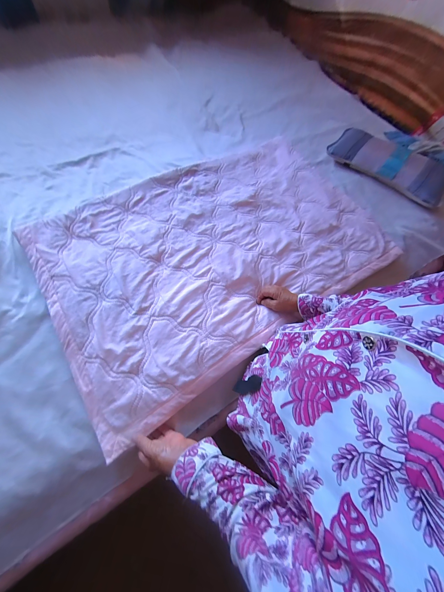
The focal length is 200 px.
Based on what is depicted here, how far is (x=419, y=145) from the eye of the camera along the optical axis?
0.918 m

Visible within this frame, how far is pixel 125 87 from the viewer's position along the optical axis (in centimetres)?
87.2

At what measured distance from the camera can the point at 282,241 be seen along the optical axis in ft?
2.074

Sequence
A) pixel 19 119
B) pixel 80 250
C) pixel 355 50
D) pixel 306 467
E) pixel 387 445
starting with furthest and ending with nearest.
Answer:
pixel 355 50 > pixel 19 119 > pixel 80 250 > pixel 306 467 > pixel 387 445

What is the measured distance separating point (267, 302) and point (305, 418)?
35.9 cm

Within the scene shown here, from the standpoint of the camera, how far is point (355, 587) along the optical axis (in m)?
0.119

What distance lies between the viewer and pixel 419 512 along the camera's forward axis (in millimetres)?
112

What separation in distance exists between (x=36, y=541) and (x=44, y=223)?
71.8 cm

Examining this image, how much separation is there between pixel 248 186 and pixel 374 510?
0.802 meters

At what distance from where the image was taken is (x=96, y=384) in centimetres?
44.2

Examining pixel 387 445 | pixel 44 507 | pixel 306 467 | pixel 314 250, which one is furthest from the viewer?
pixel 314 250

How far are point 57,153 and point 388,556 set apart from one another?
116.7 centimetres

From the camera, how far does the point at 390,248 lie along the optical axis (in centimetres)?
66.1

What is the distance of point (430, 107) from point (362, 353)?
1576mm

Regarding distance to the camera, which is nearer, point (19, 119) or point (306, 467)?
point (306, 467)

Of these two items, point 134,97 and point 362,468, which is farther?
point 134,97

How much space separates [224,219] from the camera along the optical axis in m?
0.657

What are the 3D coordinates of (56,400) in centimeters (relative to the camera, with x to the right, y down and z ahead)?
(-36.8, 23.1, 45.3)

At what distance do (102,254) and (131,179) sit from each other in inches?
13.74

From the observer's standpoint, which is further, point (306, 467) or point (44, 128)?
point (44, 128)

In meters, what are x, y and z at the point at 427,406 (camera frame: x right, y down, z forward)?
(0.124, 0.067, 0.124)

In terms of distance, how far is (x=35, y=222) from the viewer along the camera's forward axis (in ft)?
1.935

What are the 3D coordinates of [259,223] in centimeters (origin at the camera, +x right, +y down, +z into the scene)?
(12.1, -23.8, 66.4)
